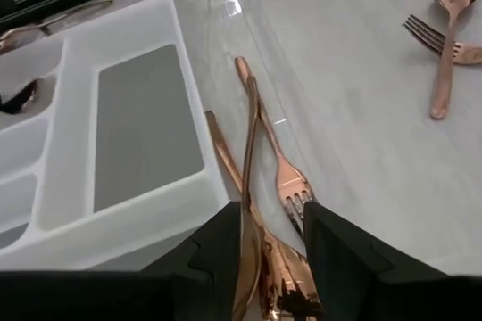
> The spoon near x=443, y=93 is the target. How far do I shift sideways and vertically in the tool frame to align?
Right 13.4cm, up 2.9cm.
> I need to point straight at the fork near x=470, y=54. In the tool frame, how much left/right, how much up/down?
Right 16.3cm, up 5.6cm.
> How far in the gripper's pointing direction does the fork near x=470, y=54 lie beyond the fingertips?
14.2cm.
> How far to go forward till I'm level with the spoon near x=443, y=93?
12.0cm.
